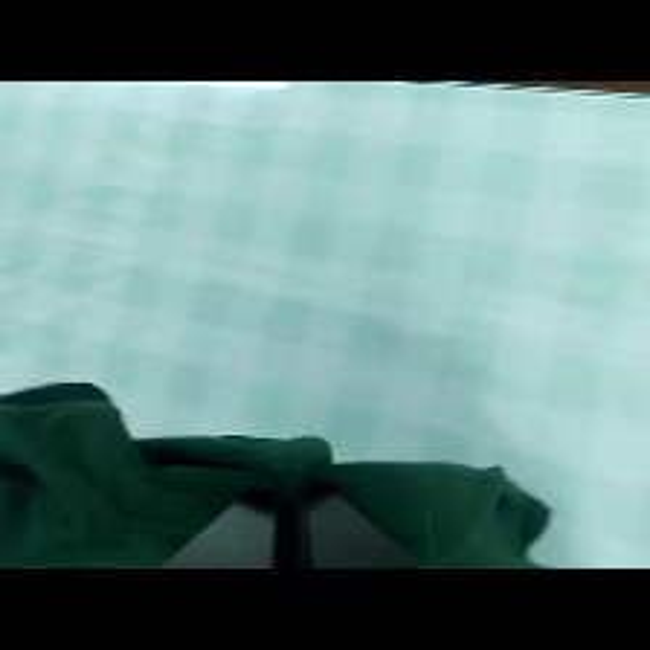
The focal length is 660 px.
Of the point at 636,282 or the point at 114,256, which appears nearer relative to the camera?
the point at 636,282

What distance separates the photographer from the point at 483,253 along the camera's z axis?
0.540m

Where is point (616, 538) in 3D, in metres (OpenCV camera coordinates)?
(0.232, 0.123, 0.464)

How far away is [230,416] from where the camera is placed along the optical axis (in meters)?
0.588

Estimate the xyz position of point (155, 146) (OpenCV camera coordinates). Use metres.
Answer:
(-0.129, -0.219, 0.677)

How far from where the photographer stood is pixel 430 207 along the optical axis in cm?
56.4

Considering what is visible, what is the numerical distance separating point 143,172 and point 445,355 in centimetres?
35.9

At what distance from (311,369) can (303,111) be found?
0.817ft

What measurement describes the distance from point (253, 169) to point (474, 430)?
0.317m

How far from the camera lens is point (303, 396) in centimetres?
56.8

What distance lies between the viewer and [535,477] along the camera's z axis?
1.610 ft

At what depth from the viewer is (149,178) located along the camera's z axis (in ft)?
2.203

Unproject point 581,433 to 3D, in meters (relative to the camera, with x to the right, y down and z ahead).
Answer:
(0.219, 0.053, 0.487)

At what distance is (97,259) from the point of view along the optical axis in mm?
674

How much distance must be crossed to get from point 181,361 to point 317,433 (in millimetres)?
150

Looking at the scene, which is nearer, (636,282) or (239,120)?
(636,282)

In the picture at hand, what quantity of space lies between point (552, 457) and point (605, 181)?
219mm

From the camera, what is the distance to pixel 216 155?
2.131 feet

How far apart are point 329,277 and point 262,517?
0.443m

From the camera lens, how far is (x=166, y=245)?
25.53 inches
